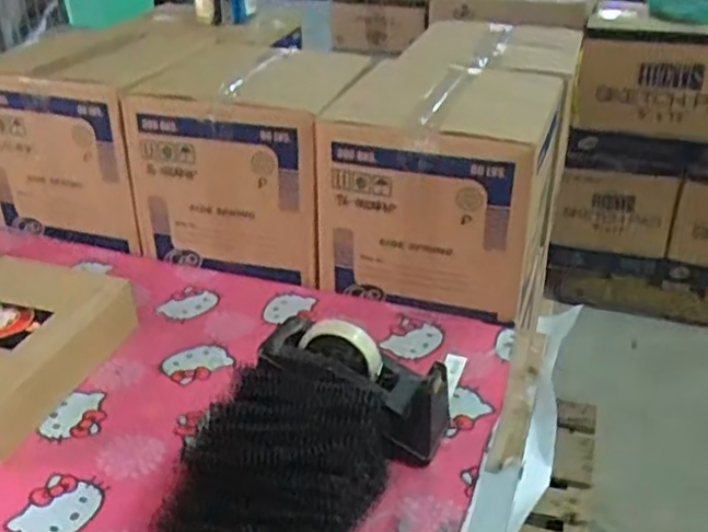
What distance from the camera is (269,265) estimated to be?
3.478ft

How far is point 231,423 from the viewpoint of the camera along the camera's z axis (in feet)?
2.276

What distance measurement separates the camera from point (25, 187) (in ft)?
3.673

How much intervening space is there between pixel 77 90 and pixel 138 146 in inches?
4.24

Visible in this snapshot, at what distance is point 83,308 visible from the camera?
2.888 feet

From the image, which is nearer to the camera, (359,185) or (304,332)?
(304,332)

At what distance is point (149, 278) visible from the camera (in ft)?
3.481

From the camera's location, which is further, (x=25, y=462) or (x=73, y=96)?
(x=73, y=96)

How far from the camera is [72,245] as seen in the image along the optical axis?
1119mm

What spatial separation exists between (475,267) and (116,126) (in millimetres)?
518

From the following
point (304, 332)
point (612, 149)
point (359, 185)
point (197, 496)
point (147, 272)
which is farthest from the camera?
point (612, 149)

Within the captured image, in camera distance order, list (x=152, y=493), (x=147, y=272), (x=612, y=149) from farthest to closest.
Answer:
(x=612, y=149) → (x=147, y=272) → (x=152, y=493)

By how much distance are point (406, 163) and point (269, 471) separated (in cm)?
40.8

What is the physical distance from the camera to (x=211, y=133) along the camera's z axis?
3.150 feet

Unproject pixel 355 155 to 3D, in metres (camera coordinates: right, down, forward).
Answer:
(0.001, -0.135, 0.909)

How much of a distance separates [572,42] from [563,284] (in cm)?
105.2

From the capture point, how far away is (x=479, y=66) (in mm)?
1057

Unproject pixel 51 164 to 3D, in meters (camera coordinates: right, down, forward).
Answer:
(-0.440, -0.147, 1.083)

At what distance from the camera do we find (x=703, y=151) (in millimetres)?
2049

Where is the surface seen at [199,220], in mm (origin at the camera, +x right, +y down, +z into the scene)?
(-219, -64, 1052)

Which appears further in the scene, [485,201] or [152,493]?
[485,201]

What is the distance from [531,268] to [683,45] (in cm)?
102.5

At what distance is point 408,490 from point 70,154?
679 mm
